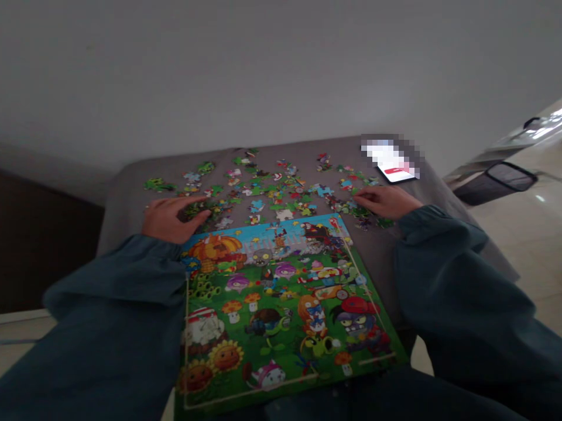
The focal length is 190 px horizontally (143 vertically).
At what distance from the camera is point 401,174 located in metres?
0.389

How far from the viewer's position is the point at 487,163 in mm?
1003

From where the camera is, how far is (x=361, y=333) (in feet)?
0.841

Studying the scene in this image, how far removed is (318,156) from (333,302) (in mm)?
394

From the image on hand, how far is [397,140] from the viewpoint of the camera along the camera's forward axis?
499 millimetres

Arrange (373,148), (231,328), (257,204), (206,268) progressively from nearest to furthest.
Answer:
1. (231,328)
2. (206,268)
3. (257,204)
4. (373,148)

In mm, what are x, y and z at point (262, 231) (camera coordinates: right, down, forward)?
(-33, 53, 353)

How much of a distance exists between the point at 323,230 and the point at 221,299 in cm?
22.1

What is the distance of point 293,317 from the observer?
0.274 metres

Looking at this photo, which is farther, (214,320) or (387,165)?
(387,165)

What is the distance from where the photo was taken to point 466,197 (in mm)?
1108

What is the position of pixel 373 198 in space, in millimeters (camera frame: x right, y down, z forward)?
(183, -33, 356)

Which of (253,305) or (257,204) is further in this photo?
(257,204)

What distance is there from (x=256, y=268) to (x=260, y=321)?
9.7 centimetres

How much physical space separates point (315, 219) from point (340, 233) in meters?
0.058

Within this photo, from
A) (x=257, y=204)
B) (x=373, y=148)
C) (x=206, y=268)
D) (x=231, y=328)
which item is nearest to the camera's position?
(x=231, y=328)

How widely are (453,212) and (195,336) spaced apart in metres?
0.520

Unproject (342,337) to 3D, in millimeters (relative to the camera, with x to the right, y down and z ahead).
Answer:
(87, 239, 256)

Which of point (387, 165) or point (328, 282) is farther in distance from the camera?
point (387, 165)

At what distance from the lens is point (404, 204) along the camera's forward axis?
287 millimetres

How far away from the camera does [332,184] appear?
400 millimetres

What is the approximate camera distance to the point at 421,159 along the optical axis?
0.396 metres

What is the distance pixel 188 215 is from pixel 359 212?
0.335 m
